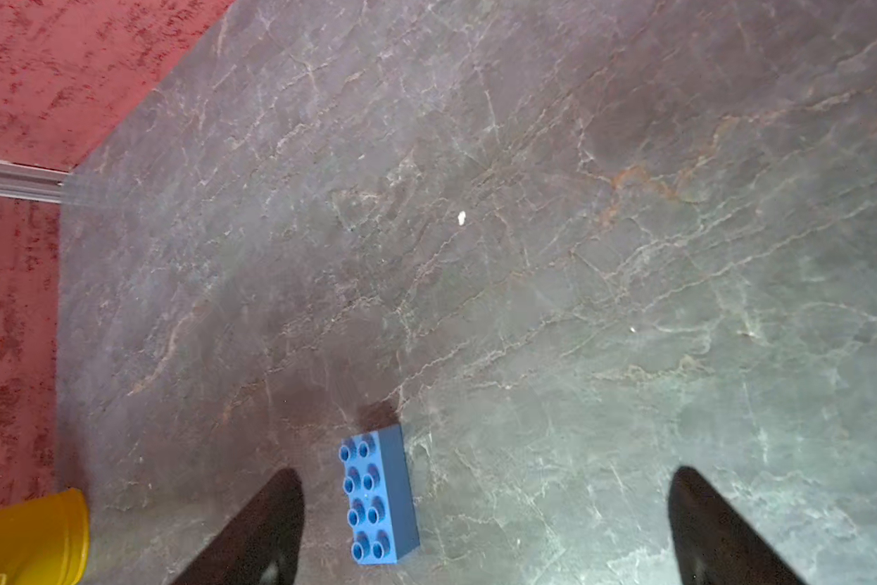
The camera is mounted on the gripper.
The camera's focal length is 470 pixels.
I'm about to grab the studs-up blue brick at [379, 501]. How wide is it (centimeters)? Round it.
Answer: 4 cm
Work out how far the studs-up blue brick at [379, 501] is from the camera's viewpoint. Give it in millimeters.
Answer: 264 mm
